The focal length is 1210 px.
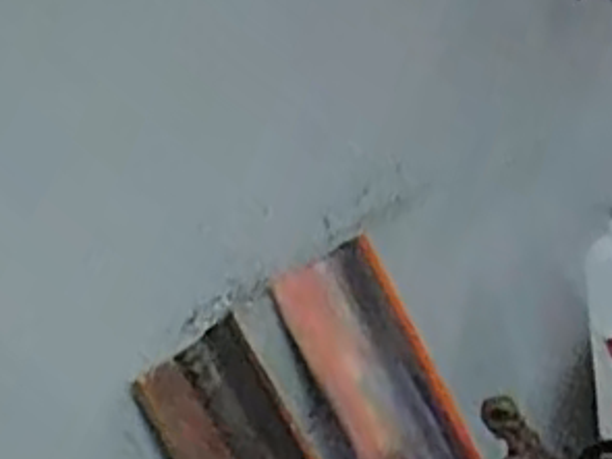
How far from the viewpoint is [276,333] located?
805mm

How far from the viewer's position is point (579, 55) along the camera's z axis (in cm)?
127.7

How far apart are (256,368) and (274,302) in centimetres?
5.0

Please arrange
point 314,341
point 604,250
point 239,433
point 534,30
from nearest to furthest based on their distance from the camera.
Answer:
point 239,433, point 314,341, point 604,250, point 534,30

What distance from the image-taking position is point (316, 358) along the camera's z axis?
0.816 meters

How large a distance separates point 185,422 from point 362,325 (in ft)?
0.520

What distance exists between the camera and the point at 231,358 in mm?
769

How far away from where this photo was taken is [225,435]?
28.90 inches

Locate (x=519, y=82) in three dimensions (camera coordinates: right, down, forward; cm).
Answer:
(24.4, -16.8, 137.2)

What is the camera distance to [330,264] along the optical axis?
832mm

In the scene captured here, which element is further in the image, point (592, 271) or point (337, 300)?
point (592, 271)

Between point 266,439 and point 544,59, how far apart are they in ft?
2.289

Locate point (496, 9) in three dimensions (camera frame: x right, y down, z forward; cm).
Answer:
(19.6, -22.6, 123.9)

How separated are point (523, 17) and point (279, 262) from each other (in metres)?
0.535

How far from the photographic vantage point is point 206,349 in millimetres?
754

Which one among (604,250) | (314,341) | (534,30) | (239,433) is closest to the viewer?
(239,433)

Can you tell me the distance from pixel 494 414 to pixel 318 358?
0.406 feet

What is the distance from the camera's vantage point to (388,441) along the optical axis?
82.0 centimetres

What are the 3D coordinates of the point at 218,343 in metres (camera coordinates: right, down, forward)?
(-0.055, 0.072, 0.766)

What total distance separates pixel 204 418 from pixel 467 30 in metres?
0.698

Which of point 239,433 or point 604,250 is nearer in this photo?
point 239,433

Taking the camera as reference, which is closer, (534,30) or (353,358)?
(353,358)

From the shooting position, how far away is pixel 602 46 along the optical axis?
1.252 m
